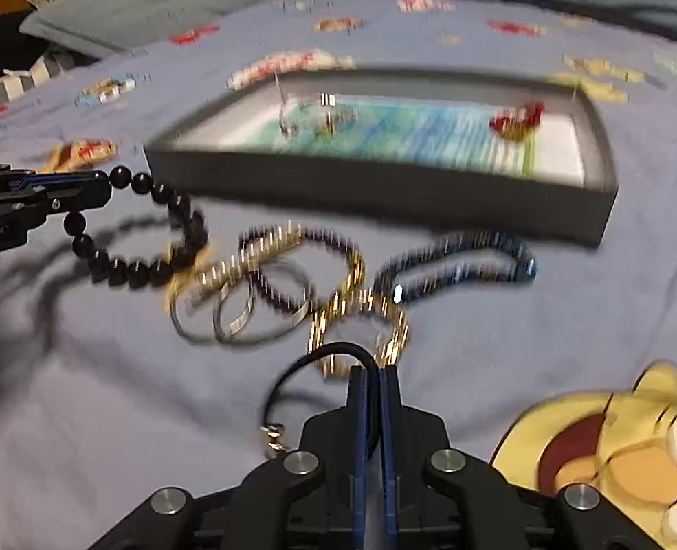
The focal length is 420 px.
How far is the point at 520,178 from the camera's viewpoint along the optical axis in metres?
0.17

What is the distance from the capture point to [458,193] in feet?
0.64

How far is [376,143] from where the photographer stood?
0.30 meters

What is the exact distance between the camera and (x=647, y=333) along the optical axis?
13.2 cm

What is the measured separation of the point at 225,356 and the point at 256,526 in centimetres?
11.9

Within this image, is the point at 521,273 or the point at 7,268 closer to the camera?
the point at 521,273

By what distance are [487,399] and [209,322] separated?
127 millimetres

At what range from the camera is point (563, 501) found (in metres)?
0.06

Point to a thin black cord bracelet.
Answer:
(306, 371)

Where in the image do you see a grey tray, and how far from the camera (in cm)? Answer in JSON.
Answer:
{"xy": [374, 192], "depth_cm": 21.4}

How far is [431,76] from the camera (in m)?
0.34

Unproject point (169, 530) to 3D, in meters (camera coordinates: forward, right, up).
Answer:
(0.059, -0.030, -0.043)

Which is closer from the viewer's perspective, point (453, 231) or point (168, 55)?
point (453, 231)

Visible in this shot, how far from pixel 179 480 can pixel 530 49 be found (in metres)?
0.66

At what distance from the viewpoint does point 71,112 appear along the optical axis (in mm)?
509

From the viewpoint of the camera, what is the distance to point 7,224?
5.72 inches

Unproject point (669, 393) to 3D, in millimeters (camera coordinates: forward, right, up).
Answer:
(116, 121, -44)

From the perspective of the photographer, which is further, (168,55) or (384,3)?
(384,3)

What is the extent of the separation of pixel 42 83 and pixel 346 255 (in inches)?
36.69
